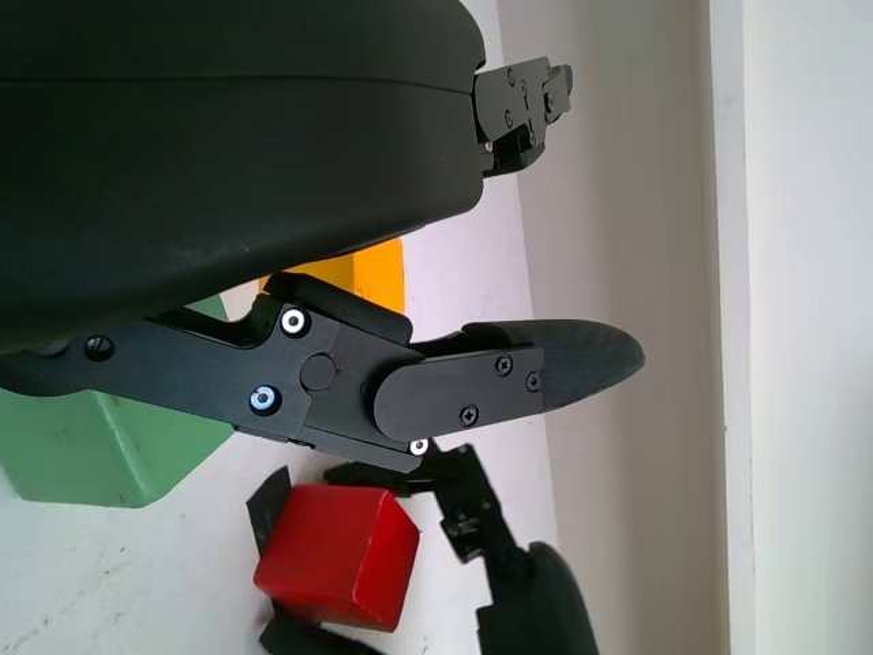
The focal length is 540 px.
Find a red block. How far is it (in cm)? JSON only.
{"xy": [337, 560], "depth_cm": 20.3}
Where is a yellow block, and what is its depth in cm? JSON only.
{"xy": [371, 273], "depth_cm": 22.8}
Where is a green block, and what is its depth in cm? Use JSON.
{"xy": [89, 446], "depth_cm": 11.9}
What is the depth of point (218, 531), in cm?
19.3
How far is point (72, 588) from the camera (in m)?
0.14
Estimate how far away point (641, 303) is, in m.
0.62
